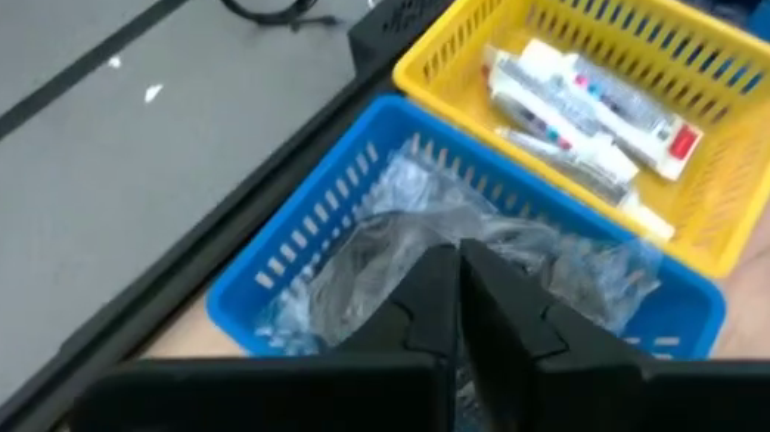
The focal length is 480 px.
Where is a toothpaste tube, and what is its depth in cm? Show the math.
Position in the image: (658, 137)
Endpoints: (525, 49), (689, 158)
Size in pixels = √((689 - 525)² + (158 - 49)²) = 197 px
True size ≈ 10.1 cm
Depth = focal length × true size / size in pixels = 480 × 10.1 / 197 = 24.6 cm
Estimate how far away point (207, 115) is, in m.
1.375
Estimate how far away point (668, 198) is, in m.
0.241
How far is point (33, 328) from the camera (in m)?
1.149
